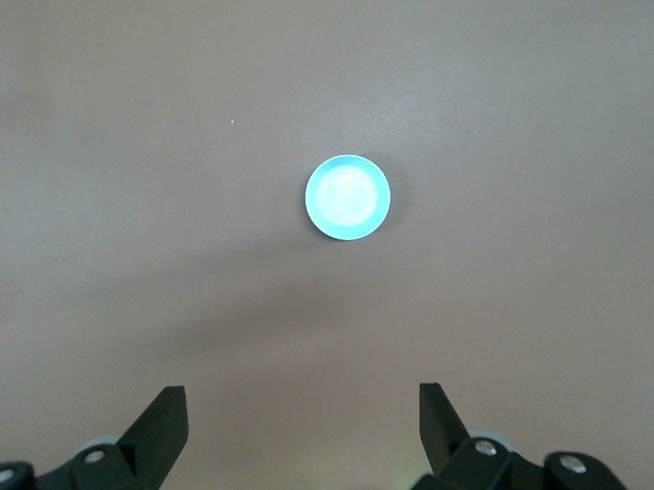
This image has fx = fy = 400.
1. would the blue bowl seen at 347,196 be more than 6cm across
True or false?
true
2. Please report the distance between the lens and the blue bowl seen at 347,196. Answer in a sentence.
In this image, the depth of the blue bowl seen at 347,196 is roughly 59.8cm.
